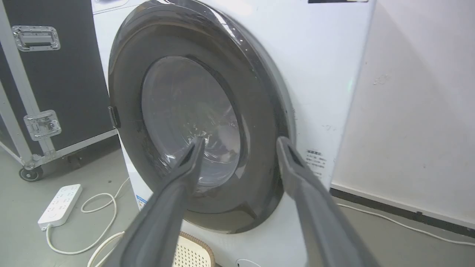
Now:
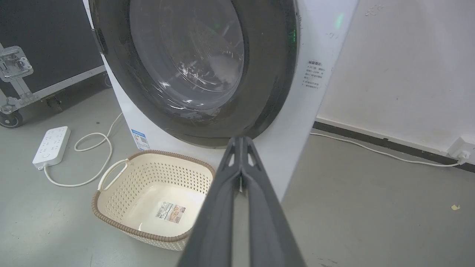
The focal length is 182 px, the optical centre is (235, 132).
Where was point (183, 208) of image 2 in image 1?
out of view
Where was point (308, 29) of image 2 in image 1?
[303, 120]
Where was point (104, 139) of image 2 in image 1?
[111, 201]
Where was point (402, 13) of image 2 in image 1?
[412, 82]
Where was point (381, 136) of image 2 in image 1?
[413, 209]
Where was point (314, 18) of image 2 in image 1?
[309, 111]
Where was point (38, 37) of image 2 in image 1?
[72, 103]
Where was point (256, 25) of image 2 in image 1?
[250, 117]
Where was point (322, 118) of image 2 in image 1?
[340, 185]
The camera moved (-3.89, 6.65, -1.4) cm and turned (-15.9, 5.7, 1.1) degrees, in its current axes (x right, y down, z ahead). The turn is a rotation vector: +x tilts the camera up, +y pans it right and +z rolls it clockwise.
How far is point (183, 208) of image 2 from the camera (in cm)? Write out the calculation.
Match in image 1: out of view, so can't triangulate
Depth ≈ 59.4 cm
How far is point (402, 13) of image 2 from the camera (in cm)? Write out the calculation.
Match in image 1: (412, 82)
Lens distortion: too large to triangulate
Depth ≈ 57.6 cm
